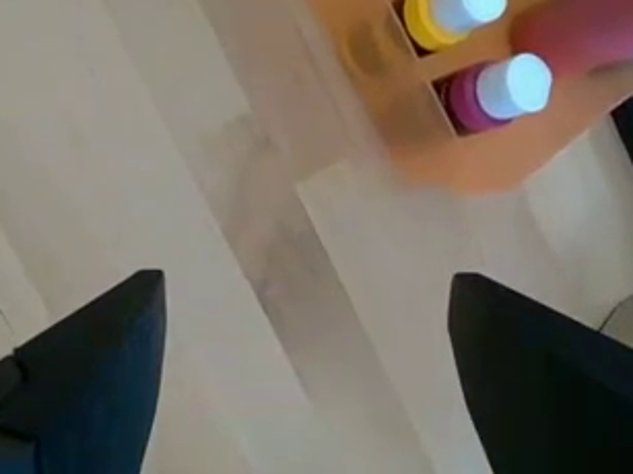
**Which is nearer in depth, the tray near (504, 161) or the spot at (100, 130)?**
the spot at (100, 130)

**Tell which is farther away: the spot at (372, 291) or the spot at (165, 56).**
the spot at (372, 291)

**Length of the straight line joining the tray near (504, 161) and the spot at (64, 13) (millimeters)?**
approximately 249 mm

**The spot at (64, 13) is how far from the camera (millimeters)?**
approximately 308 mm

